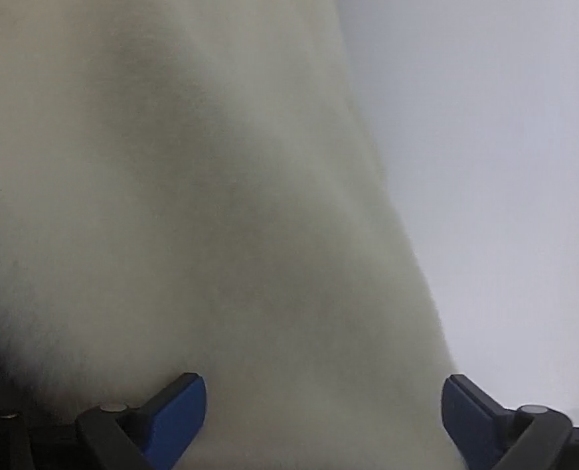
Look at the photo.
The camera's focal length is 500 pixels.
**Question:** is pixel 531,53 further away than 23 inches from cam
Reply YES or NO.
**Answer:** YES

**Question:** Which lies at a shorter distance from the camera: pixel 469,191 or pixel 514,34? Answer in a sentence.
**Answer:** Pixel 514,34 is the nearer one.

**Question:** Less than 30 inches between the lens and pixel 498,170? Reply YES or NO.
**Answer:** NO

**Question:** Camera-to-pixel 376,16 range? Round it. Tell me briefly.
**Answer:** About 47 inches from the camera.

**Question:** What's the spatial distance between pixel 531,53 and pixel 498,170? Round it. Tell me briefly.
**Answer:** Roughly 14 inches in a straight line.

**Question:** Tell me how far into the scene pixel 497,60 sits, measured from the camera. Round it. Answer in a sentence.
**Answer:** I'd estimate 47 inches.

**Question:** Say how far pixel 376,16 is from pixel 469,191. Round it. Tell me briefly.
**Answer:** approx 22 inches

